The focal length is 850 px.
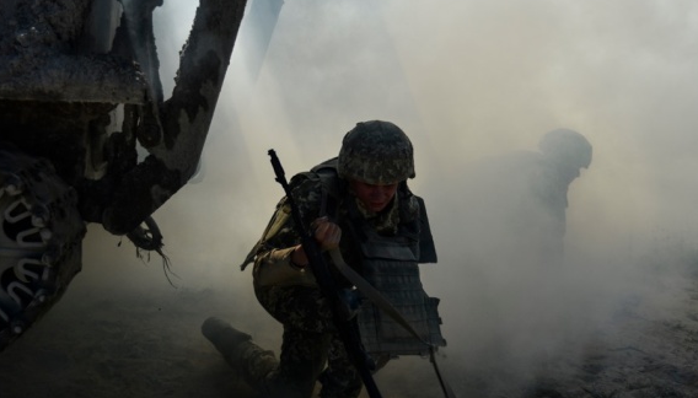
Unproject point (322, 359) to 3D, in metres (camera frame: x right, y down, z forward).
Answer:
(-0.14, 0.83, 4.38)

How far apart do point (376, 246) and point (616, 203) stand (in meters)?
5.51

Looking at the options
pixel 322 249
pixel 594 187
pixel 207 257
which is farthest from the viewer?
pixel 594 187

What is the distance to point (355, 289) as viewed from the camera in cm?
386

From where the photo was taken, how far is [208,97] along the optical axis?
422 cm

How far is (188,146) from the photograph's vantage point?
13.8ft

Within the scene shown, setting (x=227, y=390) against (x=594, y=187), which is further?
(x=594, y=187)

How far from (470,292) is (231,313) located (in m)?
1.75

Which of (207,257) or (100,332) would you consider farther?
(207,257)

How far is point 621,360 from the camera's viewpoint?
522 cm

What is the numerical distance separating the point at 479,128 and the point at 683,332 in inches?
158

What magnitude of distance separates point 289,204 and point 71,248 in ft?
3.18

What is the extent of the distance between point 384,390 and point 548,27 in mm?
7512

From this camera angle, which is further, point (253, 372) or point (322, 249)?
point (253, 372)

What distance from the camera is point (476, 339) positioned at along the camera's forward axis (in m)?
5.55

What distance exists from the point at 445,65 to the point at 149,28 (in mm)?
6102

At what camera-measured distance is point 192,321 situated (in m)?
5.75

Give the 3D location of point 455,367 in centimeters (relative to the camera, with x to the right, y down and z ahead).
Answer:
(65, 103, 516)

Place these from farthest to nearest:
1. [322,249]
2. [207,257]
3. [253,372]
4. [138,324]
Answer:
[207,257]
[138,324]
[253,372]
[322,249]

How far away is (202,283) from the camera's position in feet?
21.4

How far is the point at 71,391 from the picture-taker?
14.8 feet

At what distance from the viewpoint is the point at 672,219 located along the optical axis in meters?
8.72

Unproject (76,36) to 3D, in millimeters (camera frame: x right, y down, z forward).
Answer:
(-1248, -747, 3904)
